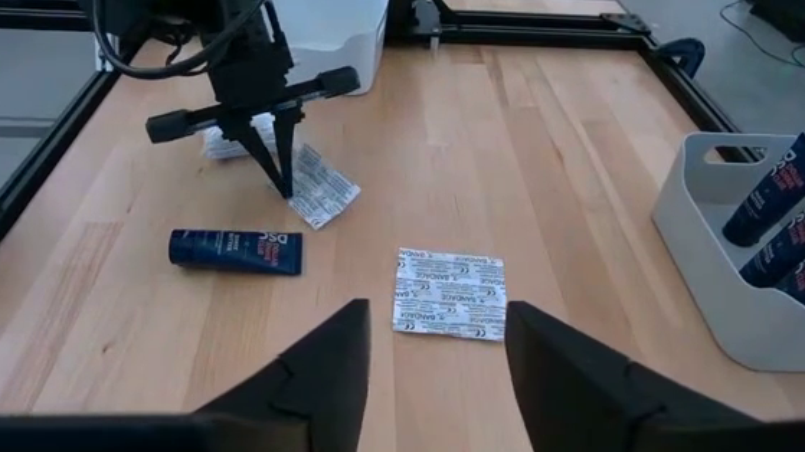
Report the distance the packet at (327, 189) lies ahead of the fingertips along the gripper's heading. 0.35 m
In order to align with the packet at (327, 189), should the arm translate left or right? left
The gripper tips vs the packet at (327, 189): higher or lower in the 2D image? lower
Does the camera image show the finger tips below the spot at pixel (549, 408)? no
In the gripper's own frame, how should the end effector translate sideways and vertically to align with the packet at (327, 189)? left by 0.08 m, down by 0.06 m
